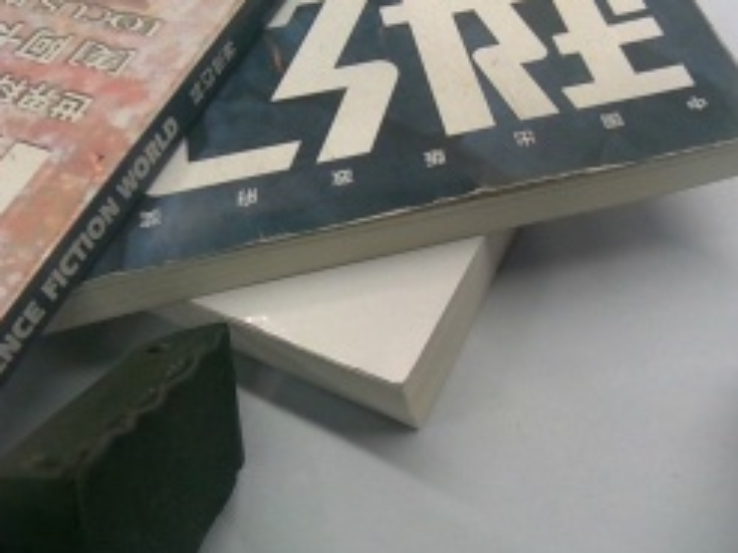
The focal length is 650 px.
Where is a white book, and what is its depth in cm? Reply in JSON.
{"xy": [357, 324], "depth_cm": 8.9}
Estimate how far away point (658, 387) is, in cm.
10.3
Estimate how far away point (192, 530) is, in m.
0.07
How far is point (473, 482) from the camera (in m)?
0.10
